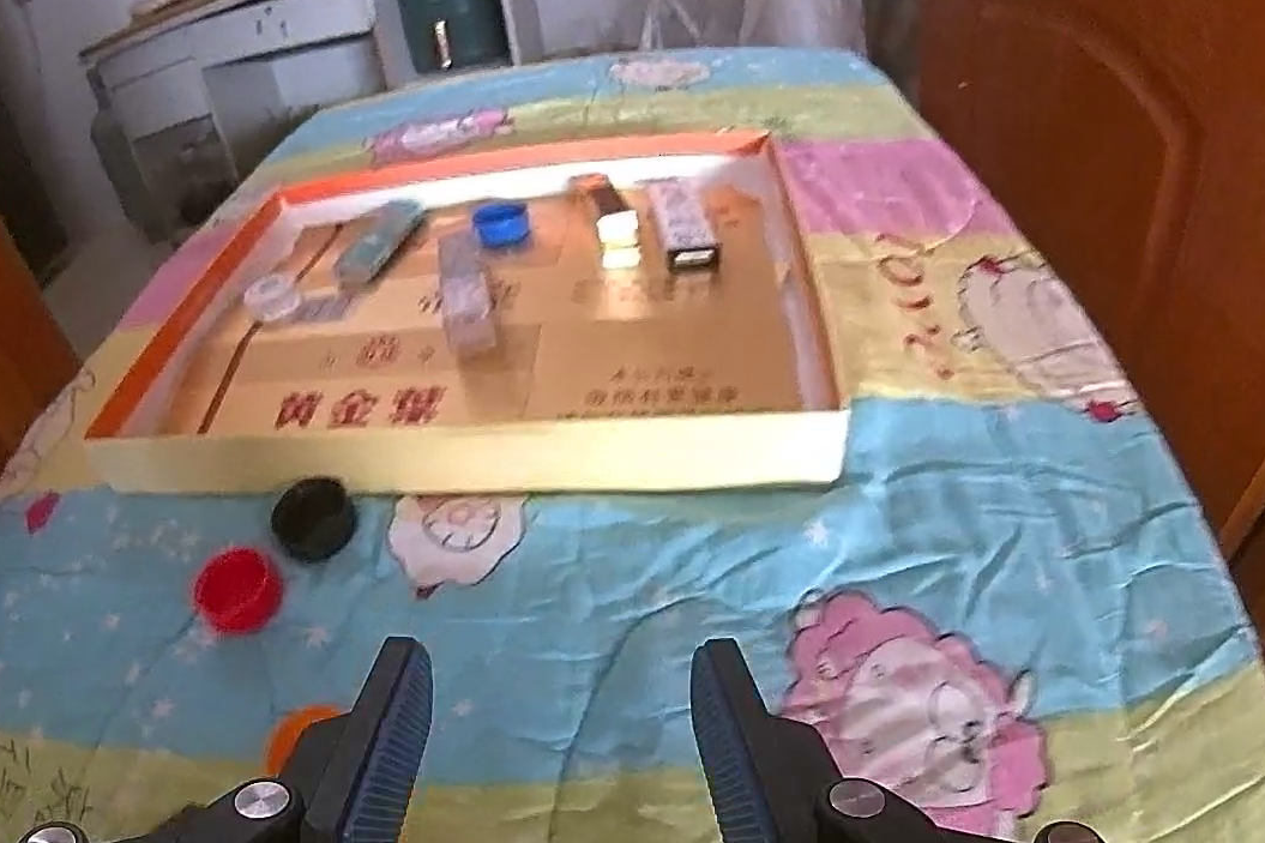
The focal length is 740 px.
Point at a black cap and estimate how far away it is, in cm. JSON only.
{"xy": [314, 521], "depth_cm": 24.5}
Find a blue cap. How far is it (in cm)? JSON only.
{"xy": [504, 227], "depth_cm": 36.2}
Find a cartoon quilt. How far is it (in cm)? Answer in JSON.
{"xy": [941, 557], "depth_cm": 20.6}
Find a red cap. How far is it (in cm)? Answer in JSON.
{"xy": [236, 589], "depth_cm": 23.4}
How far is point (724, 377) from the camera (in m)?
0.274
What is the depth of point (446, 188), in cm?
40.7
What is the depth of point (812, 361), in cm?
26.0
